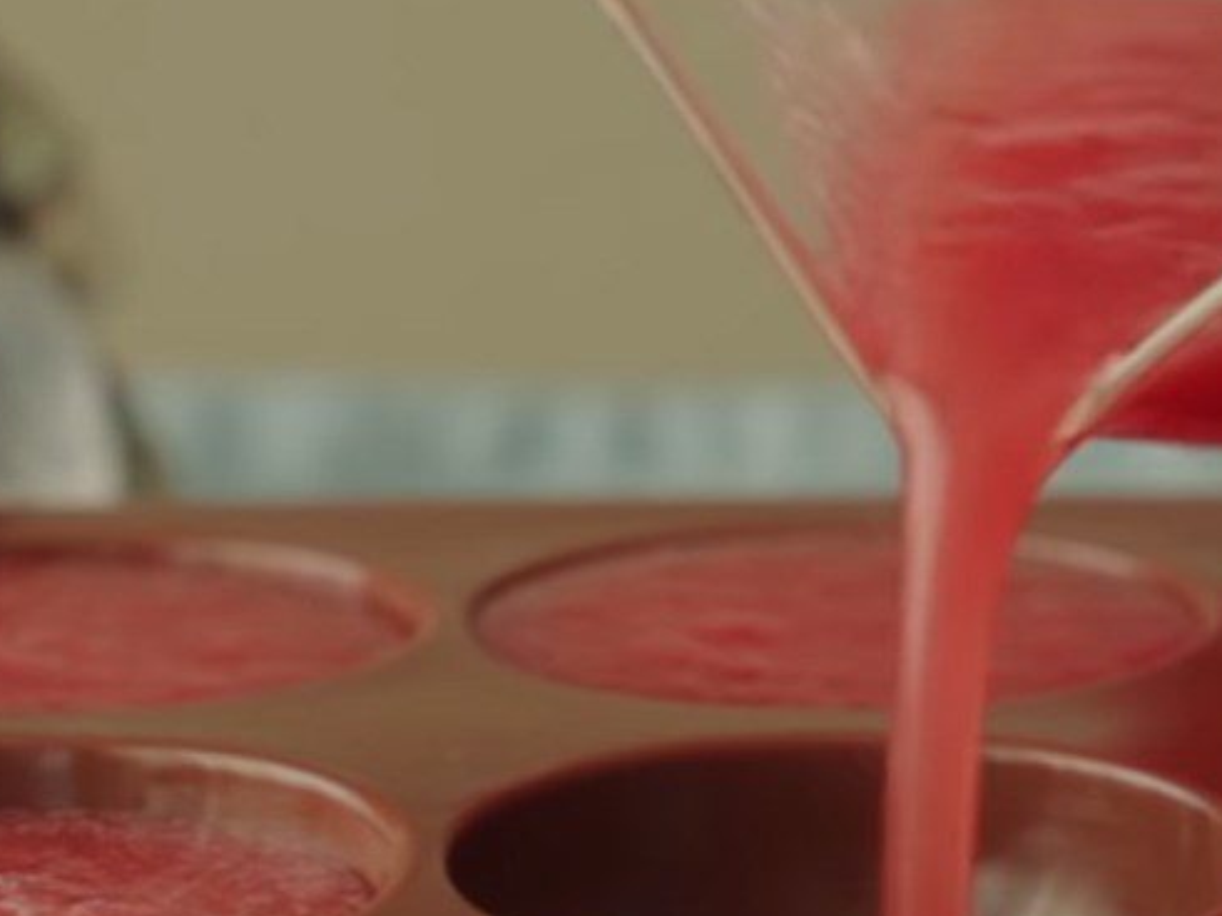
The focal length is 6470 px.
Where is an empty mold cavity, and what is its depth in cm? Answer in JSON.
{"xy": [817, 859], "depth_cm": 57.6}
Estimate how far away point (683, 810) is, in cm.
57.0
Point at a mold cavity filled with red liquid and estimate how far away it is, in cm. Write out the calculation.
Position in the image: (812, 621)
Opposite edges: (479, 621), (1205, 621)
Size in the image = 1205 - 479 = 726 px
Actual size ~ 7.0 cm
Distance from the camera = focal length * actual size / size in the image = 6470 * 7.0 / 726 = 62.4 cm
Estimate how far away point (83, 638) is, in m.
0.623
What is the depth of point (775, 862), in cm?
57.5
